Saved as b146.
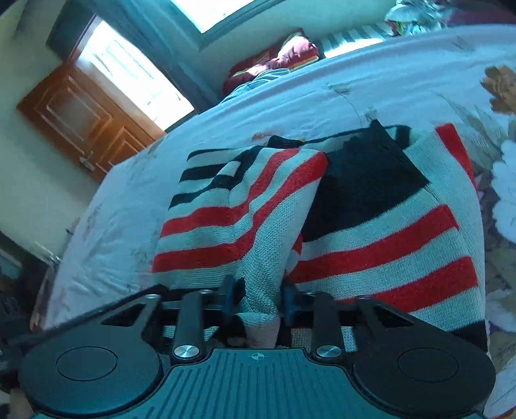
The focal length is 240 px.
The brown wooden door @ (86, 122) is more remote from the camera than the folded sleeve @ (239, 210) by 161.9 cm.
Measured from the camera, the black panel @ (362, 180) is 18.0 cm away.
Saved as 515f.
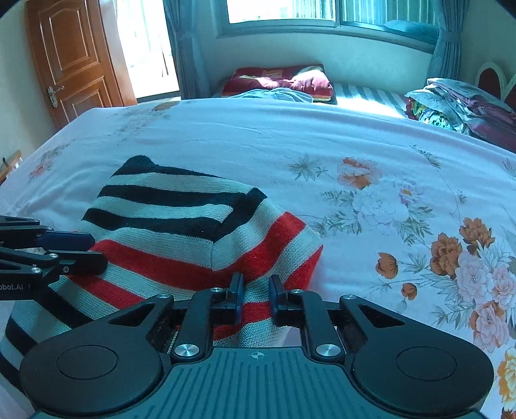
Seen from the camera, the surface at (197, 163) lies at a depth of 30.4 cm.
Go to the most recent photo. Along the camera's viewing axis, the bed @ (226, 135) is 34.6 cm out.
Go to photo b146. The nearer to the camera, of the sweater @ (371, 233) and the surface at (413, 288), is the surface at (413, 288).
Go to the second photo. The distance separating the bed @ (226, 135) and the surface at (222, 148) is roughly 3.7 cm.
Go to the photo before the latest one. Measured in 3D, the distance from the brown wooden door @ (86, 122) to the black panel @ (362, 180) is 254.1 cm.
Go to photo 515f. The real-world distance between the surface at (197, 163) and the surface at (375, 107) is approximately 121.6 cm.
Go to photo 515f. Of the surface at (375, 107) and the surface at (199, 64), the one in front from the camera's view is the surface at (375, 107).
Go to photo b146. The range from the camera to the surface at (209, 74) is 174.2 cm.
